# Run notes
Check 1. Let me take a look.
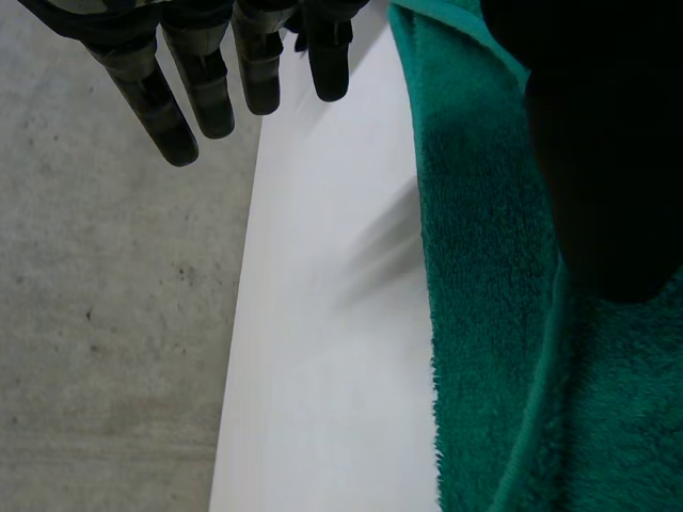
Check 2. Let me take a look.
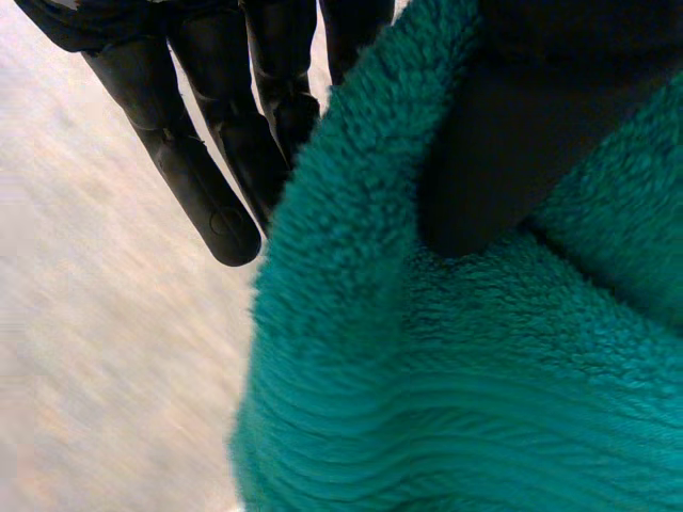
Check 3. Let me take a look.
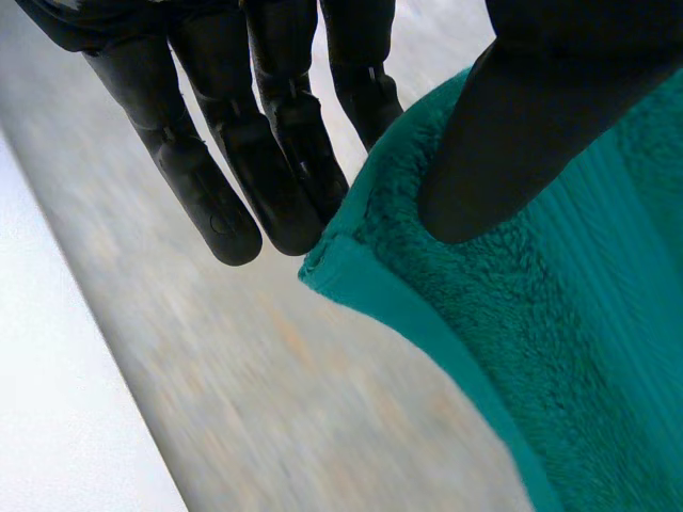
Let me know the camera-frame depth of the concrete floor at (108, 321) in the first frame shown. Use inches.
19.1 inches

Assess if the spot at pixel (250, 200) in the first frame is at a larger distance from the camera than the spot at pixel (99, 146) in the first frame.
yes

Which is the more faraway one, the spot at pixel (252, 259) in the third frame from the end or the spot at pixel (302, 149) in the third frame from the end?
the spot at pixel (252, 259) in the third frame from the end

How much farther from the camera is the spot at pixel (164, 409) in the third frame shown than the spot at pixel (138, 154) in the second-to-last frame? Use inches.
5.2 inches

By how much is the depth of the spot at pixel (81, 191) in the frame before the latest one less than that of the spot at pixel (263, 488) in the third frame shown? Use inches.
4.5 inches

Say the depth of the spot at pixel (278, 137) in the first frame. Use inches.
22.9 inches

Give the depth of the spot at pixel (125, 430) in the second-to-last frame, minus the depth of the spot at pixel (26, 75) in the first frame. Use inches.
-3.6 inches

